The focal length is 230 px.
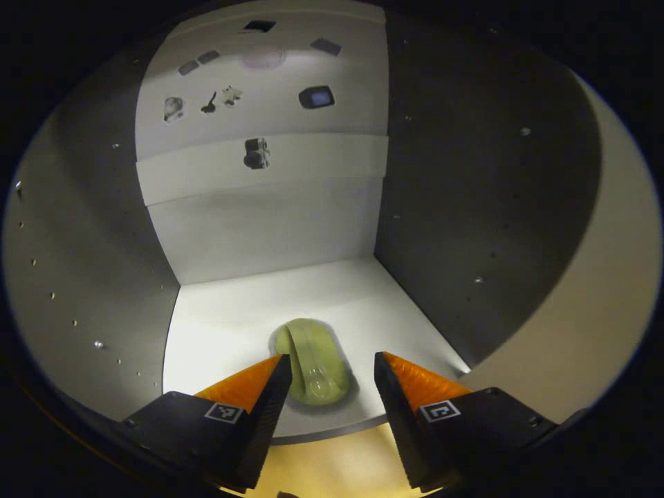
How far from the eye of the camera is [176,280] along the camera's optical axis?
301 millimetres

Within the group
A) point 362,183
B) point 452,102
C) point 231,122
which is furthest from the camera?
point 362,183

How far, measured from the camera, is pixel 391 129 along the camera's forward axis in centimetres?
27.5

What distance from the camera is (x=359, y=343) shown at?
24.0 centimetres

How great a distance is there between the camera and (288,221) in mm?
322

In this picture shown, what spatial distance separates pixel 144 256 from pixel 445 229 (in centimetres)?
37.0

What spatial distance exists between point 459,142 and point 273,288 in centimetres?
32.7

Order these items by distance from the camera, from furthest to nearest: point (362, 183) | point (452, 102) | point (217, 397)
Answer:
point (362, 183) > point (452, 102) > point (217, 397)

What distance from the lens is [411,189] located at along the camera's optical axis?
0.269 metres

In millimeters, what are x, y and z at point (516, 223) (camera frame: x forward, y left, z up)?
(133, -150, 24)

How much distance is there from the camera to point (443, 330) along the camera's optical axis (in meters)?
0.237

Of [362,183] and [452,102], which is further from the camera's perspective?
[362,183]

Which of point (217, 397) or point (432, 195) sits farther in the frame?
point (432, 195)

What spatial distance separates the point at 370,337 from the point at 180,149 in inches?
14.31

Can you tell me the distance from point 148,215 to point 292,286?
9.96 inches

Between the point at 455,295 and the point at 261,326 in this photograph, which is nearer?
the point at 455,295

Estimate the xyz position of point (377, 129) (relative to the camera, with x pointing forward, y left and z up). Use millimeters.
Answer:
(281, -68, 202)

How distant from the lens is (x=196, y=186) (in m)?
0.245

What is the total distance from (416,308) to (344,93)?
359 mm

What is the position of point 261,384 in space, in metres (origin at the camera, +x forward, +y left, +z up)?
(0.097, 0.039, -0.085)

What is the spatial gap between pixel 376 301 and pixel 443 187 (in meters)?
0.194

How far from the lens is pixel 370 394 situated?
17.9cm

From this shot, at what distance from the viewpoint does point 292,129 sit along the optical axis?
9.79 inches
